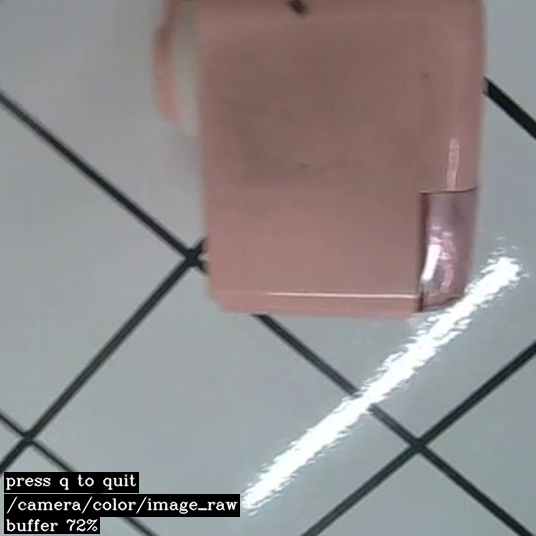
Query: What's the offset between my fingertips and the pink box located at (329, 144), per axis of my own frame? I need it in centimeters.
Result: right 2.0 cm, up 1.6 cm, forward 6.5 cm
